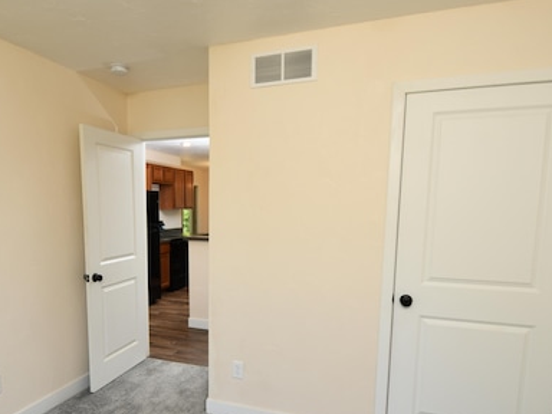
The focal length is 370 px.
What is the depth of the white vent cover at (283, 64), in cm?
216.8
